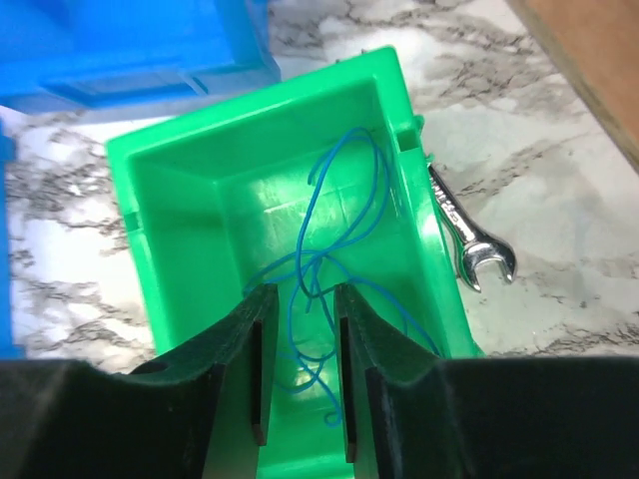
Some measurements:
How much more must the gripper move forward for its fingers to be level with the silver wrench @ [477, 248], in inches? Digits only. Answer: 1.9
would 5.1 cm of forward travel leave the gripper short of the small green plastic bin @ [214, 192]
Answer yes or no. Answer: Yes.
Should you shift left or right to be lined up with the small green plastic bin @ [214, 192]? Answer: left
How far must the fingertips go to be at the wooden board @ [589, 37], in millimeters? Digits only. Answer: 185
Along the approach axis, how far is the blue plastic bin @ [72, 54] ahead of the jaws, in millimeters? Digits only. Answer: 108
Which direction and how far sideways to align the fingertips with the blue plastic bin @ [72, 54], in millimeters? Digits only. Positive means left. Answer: 113
